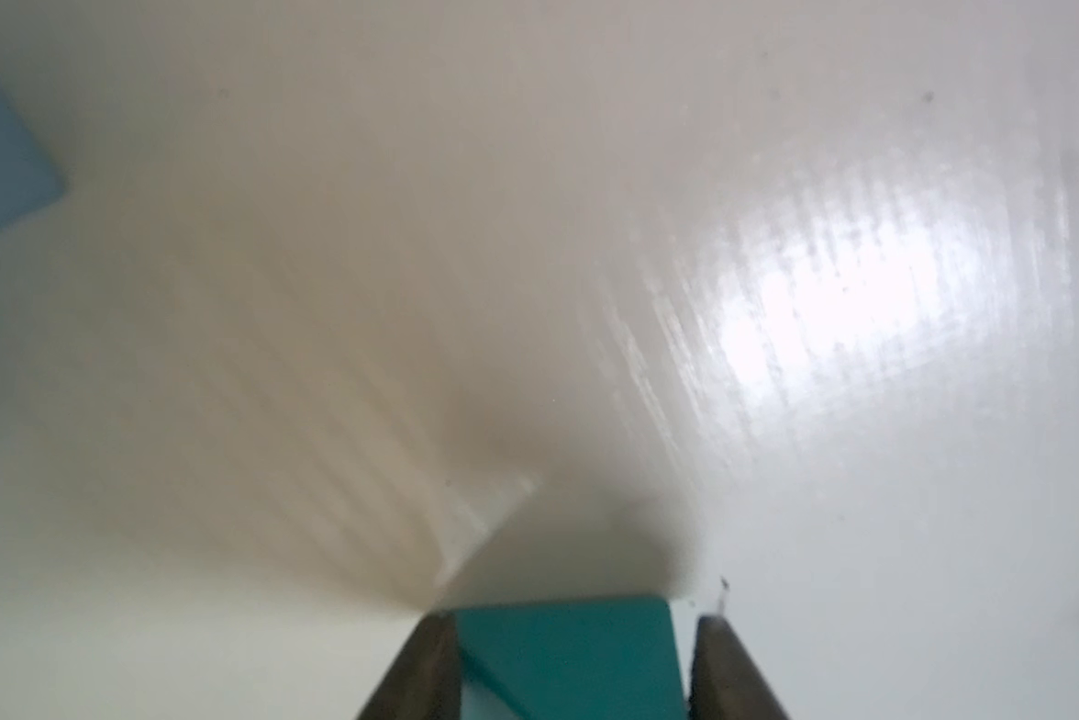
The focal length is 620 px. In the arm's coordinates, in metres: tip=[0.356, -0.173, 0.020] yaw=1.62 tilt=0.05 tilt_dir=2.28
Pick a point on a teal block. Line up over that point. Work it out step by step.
Teal block: pixel (609, 716)
Going straight down, the gripper lands at: (574, 632)
Gap right in the picture: about 0.004 m
Gap up in the picture: about 0.006 m (measured parallel to the ground, though from here the point appears below the landing spot)
Picture right, in the arm's axes = (cos(yaw), sin(yaw)) = (cos(1.62), sin(1.62)) = (-0.049, 0.999)
Picture up, in the arm's axes = (-sin(yaw), cos(yaw)) = (-0.999, -0.049)
Move = gap right * picture right + gap up * picture up = 0.004 * (-0.049, 0.999) + 0.006 * (-0.999, -0.049) = (-0.006, 0.004) m
Goal = tip + move = (0.356, -0.173) + (-0.006, 0.004) = (0.350, -0.169) m
Length of the move = sqrt((-0.006)^2 + 0.004^2) = 0.007 m
Lined up before the move (within 0.02 m)? 0.007 < 0.02, so yes
